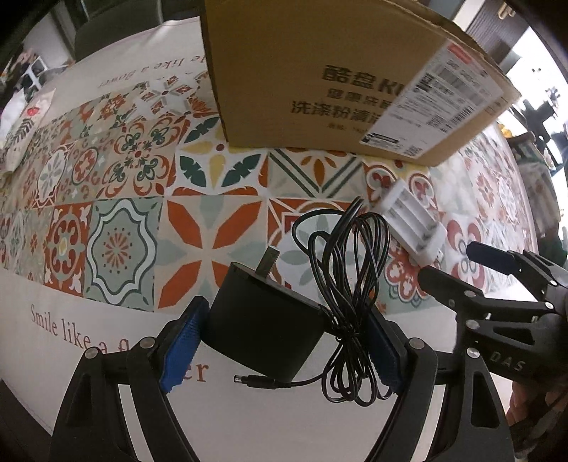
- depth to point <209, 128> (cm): 19.0
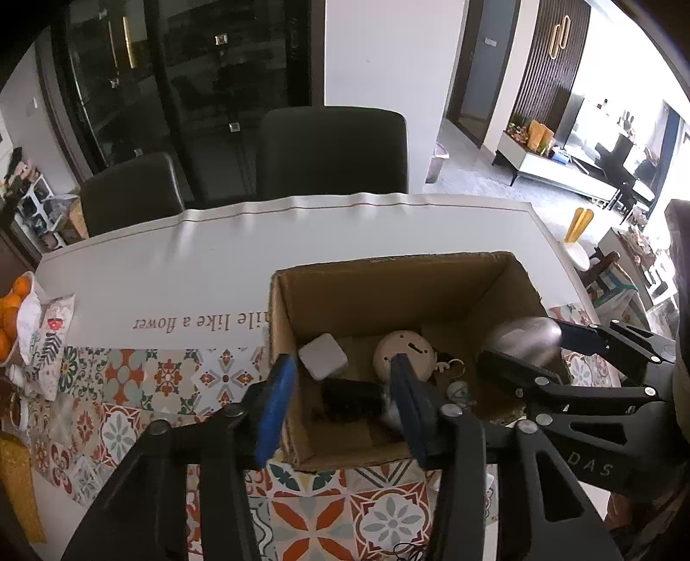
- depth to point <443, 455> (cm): 6.5
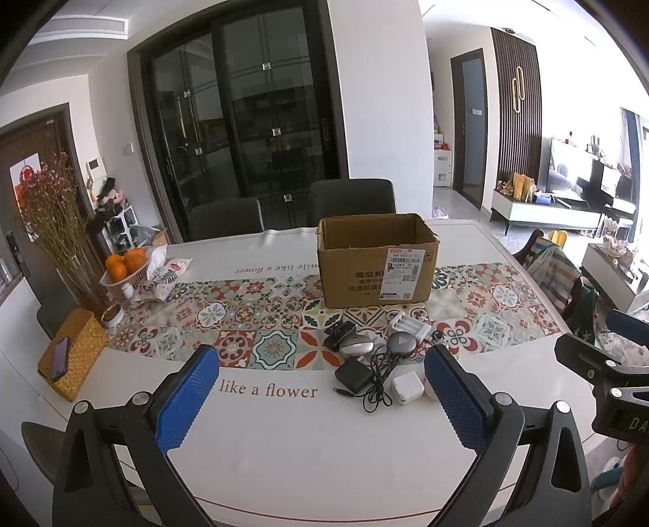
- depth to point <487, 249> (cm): 66.9
